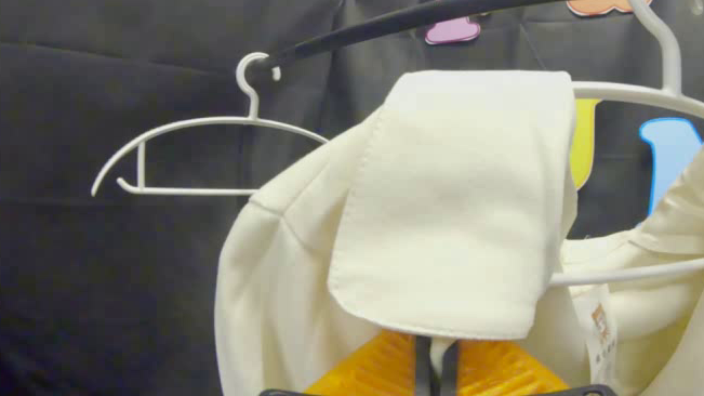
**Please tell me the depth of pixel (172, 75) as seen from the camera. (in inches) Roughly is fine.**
It's roughly 31 in from the lens.

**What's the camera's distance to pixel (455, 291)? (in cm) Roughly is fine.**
Pixel (455, 291) sits about 10 cm away.

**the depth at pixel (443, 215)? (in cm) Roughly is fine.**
Depth: 10 cm.

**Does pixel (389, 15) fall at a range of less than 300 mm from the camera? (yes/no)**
yes

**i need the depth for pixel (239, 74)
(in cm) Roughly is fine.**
About 41 cm.

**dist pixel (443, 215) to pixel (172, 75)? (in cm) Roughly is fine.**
Approximately 94 cm.

